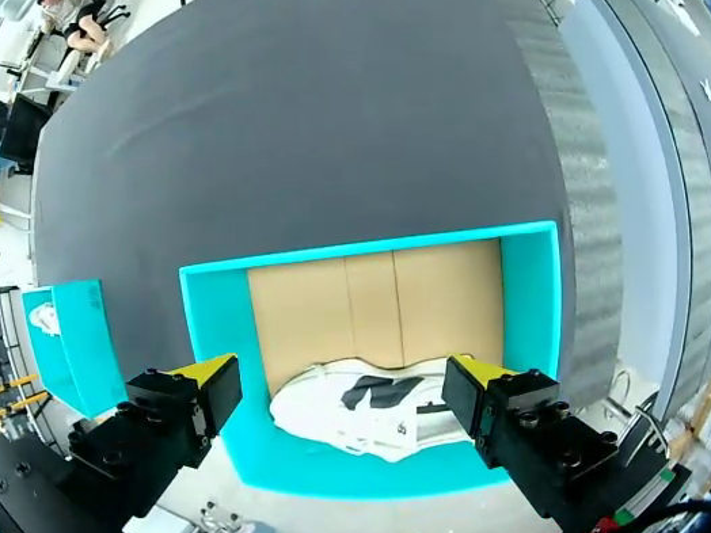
**How far off is the box at pixel <529, 285> from the surface at <320, 431>, in cm? Round it.**
30cm.

**Straight-line distance, the shoe at pixel <367, 410> to the surface at <307, 444>, in cm? Round it.**
15cm.

**Estimate the distance from the camera to the surface at <354, 68>. Report lengths in cm. Round it.**
35cm.

**Give me the direct distance from the surface at <464, 201> to the surface at <354, 68>. Report lengths in cm. Round it.**
25cm.

**farther from camera: the shoe at pixel <367, 410> or the surface at <307, 444>?**
The surface at <307, 444>.

**Along the viewing direction, how far away is the surface at <320, 431>, in cm? Round it.**
32cm.

